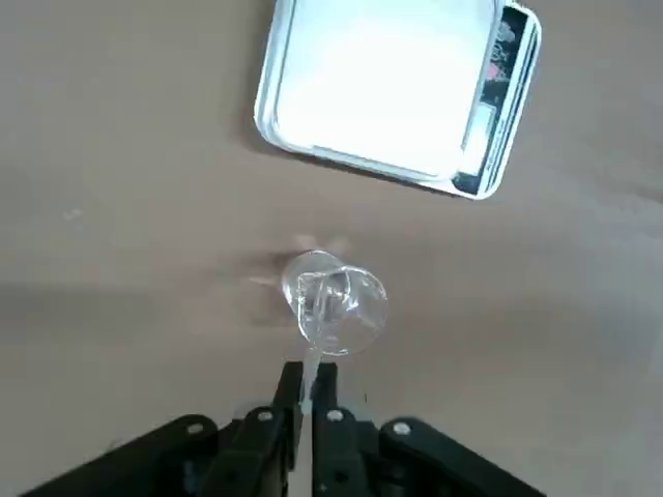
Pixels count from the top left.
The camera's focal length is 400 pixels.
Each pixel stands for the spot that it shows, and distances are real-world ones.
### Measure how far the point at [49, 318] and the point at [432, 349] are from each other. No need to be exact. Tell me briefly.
~30 cm

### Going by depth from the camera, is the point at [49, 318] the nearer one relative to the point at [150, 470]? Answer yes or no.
no

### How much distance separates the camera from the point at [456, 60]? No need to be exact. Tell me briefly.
28 cm, roughly.

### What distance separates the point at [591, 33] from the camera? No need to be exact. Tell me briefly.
About 35 cm from the camera.

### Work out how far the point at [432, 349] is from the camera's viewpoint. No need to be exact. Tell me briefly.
Estimated at 37 cm.

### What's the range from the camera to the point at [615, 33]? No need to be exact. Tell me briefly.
Close to 36 cm.

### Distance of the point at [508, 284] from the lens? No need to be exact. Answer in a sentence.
The point at [508, 284] sits about 38 cm away.

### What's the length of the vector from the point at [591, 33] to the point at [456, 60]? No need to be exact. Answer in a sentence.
I get 17 cm.

